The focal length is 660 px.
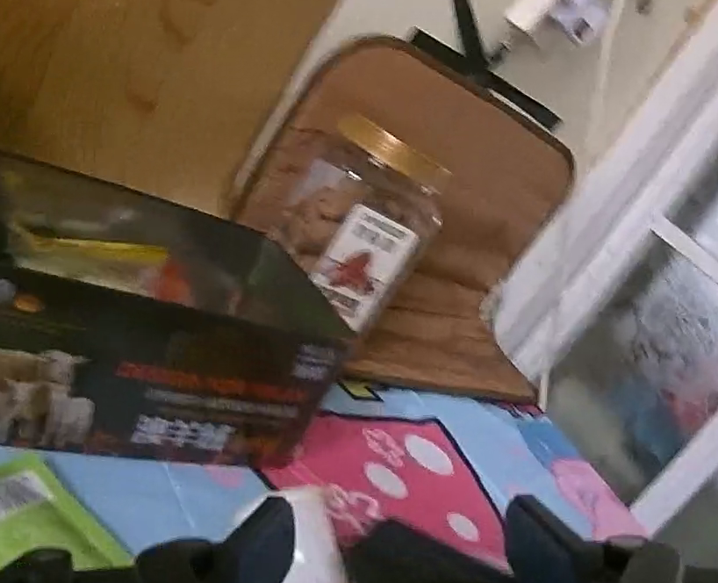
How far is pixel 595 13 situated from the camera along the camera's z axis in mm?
480

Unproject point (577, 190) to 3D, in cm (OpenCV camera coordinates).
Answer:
(25.2, -12.1, 73.0)

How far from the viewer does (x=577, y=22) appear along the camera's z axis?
19.05 inches

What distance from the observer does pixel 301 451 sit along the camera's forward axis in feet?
1.18

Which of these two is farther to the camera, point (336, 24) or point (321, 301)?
point (336, 24)

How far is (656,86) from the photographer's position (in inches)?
26.81

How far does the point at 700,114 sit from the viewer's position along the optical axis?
676 millimetres

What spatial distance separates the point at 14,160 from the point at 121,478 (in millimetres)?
167

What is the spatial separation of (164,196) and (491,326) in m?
0.43

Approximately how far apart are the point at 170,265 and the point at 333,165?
157 mm

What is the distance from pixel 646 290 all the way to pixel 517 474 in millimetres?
342

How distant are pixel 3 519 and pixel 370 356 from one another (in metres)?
0.35

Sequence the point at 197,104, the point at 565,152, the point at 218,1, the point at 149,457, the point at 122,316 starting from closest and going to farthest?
1. the point at 122,316
2. the point at 149,457
3. the point at 218,1
4. the point at 197,104
5. the point at 565,152

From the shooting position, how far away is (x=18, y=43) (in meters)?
0.35

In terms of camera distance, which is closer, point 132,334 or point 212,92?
point 132,334

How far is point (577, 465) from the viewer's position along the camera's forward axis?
568mm

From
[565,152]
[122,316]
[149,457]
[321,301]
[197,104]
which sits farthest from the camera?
[565,152]

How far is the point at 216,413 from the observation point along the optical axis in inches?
11.46

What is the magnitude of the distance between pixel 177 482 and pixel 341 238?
0.21 meters

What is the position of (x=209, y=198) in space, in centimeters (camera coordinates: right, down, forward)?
(-11.7, -7.3, 50.1)

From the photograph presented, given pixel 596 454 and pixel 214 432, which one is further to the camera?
pixel 596 454

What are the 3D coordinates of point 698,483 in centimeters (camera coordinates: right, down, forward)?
(34.4, 19.0, 58.0)

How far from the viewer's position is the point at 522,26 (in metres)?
0.50
